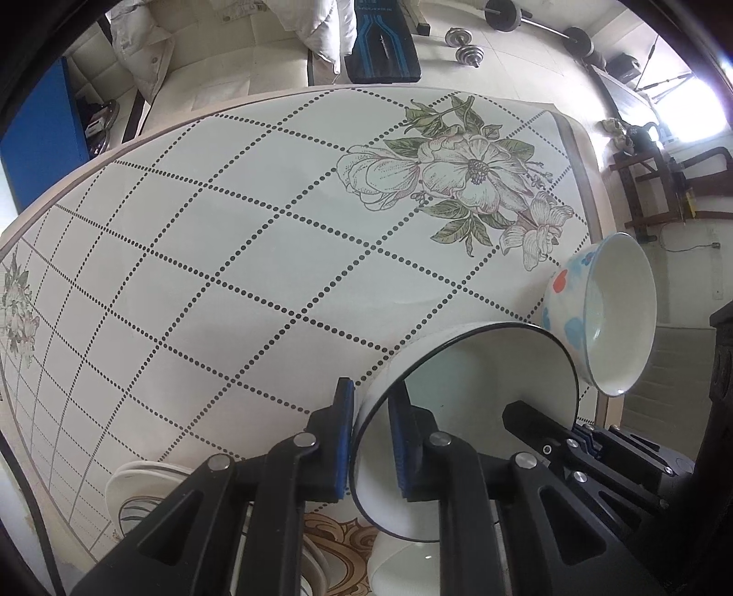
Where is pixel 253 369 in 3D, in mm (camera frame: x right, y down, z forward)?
(-72, 36, 164)

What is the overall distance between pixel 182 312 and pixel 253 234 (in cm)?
7.0

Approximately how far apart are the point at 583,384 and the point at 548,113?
263mm

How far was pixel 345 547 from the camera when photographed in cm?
17.8

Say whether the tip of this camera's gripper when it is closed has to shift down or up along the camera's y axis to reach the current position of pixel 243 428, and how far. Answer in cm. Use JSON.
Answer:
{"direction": "down", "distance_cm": 4.3}

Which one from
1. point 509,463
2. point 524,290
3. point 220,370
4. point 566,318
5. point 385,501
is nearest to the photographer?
point 509,463

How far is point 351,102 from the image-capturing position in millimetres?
160

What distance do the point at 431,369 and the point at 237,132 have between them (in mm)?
202

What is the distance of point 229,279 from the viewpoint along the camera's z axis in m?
0.159

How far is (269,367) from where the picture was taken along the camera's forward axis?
165 mm

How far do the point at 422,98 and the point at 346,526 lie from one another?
0.338 meters

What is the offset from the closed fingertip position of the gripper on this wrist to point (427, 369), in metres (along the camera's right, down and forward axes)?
(0.033, -0.004, 0.019)

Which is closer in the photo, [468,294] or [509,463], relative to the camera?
[509,463]

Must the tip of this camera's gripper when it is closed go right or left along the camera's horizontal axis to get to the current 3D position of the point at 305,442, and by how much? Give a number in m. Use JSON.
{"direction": "left", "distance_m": 0.018}

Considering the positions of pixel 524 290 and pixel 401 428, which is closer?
pixel 401 428

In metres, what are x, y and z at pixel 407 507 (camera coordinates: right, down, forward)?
(0.019, 0.093, 0.110)

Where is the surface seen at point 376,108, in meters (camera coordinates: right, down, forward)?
(0.006, -0.145, 0.162)

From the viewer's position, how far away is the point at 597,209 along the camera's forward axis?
7.51 inches

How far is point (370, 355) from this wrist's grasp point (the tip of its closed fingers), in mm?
42

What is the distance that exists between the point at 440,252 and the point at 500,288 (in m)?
0.051

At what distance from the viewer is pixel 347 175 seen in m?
0.164

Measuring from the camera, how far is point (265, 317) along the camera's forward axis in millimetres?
163

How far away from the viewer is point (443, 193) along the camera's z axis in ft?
0.564

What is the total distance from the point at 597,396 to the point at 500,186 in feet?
0.727

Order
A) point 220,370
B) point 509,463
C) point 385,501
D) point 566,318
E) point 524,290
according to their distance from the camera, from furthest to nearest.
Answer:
point 524,290 → point 220,370 → point 566,318 → point 385,501 → point 509,463

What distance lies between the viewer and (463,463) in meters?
0.064

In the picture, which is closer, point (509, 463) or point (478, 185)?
point (509, 463)
